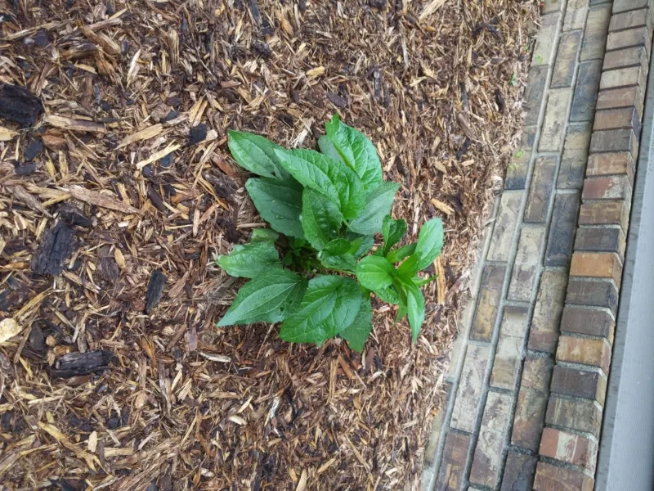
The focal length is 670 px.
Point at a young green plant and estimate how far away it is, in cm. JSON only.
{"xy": [324, 240], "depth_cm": 134.8}
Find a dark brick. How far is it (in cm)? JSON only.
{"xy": [488, 303], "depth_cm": 190.8}
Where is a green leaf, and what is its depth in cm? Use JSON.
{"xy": [325, 178], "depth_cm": 132.4}
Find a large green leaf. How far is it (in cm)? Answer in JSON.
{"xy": [266, 299], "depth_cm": 132.9}
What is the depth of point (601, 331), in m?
1.726
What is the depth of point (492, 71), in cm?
200.8
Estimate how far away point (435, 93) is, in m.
1.820
